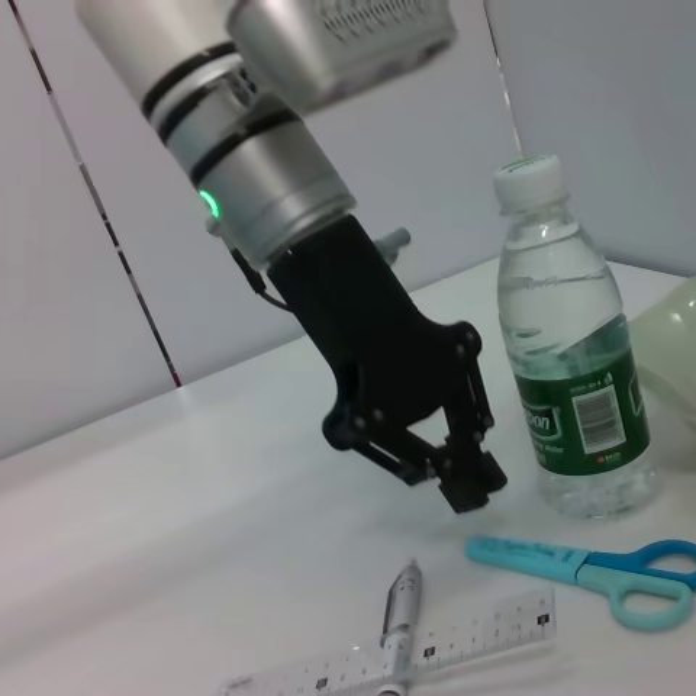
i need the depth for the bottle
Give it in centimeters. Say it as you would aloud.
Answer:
Forty centimetres
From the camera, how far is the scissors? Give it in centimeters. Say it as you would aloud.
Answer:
Thirty-nine centimetres
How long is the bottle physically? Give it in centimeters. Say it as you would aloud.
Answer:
Eighteen centimetres
